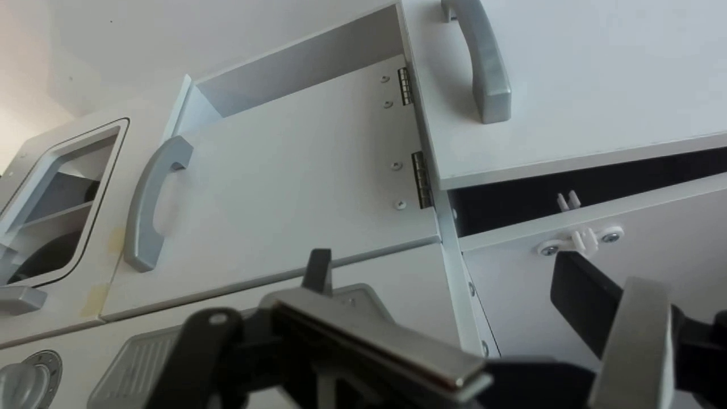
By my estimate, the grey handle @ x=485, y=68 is 20.0 centimeters from the camera.
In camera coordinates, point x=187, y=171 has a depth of 35.0 centimeters.
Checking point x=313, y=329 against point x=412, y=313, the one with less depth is point x=313, y=329.
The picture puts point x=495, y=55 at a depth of 20.3 centimeters.
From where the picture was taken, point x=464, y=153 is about 20.2 centimeters away.
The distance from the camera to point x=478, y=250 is 22.6 centimeters.
